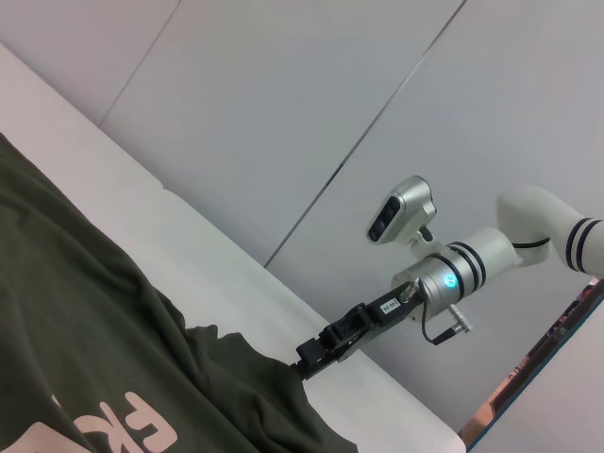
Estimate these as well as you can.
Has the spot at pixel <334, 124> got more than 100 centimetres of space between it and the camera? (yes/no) No.
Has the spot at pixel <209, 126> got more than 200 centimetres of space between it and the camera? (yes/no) No.
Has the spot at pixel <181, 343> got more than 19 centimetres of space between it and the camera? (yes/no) Yes.
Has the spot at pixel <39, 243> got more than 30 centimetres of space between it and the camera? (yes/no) Yes.
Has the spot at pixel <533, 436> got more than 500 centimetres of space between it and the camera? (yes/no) No.
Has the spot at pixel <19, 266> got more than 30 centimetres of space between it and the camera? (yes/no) Yes.
